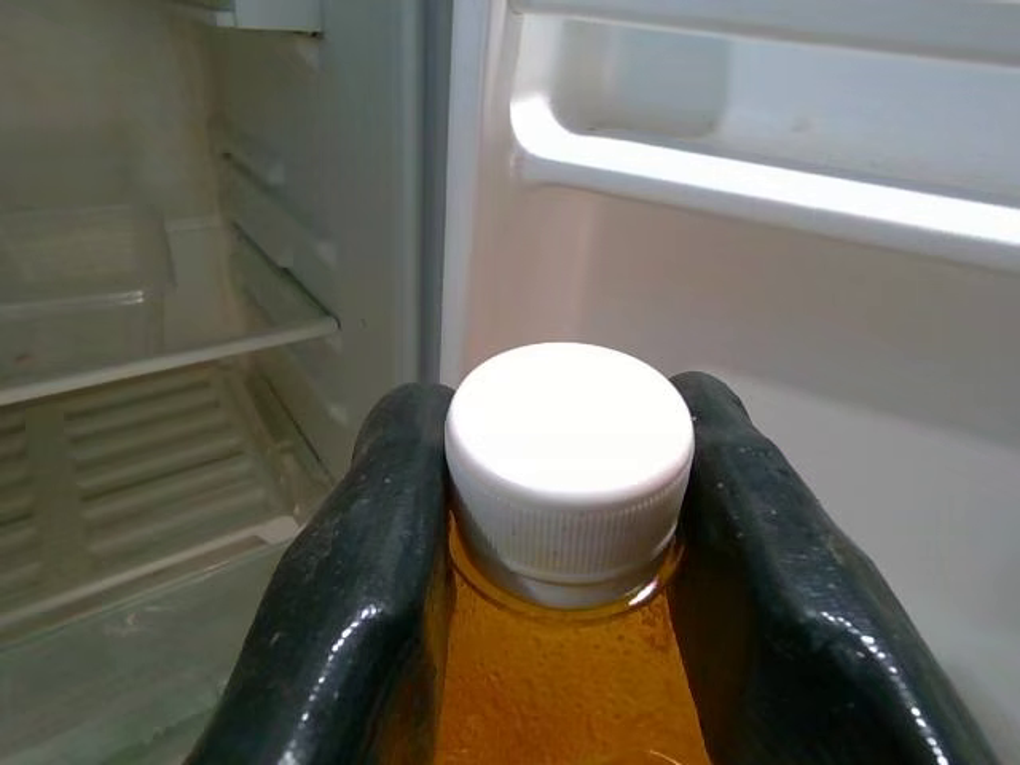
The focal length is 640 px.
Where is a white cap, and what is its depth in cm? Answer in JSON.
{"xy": [569, 442], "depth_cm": 6.9}
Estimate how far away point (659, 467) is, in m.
0.066
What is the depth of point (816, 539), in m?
0.061
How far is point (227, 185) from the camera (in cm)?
55.2
